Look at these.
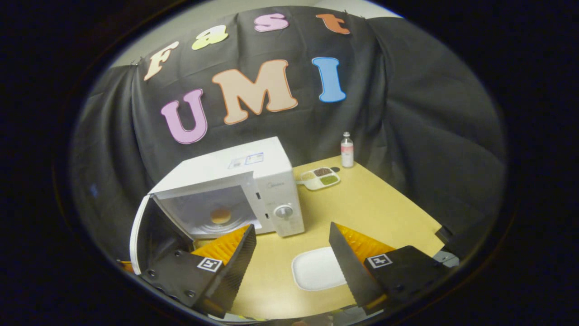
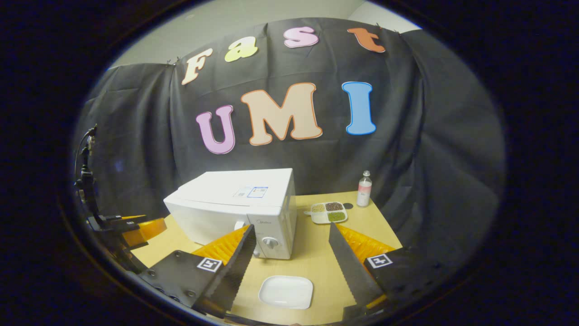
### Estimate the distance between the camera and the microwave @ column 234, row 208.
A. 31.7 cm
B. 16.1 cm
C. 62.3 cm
A

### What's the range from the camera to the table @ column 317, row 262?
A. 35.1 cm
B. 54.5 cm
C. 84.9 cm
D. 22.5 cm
A

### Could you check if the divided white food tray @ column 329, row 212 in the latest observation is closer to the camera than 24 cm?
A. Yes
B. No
B

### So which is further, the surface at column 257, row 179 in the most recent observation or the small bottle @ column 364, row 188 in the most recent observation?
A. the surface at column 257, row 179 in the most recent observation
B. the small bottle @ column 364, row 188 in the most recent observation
B

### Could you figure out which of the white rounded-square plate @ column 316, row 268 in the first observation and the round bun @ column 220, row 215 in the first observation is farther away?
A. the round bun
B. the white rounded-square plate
A

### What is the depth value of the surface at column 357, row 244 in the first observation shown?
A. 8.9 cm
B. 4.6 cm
A

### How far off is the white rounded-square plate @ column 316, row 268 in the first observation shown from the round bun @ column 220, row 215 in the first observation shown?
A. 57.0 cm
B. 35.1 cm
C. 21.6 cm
B

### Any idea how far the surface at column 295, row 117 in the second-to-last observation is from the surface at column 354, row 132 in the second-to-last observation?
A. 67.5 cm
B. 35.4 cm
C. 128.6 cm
B

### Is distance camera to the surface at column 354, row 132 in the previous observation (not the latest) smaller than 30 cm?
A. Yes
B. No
B

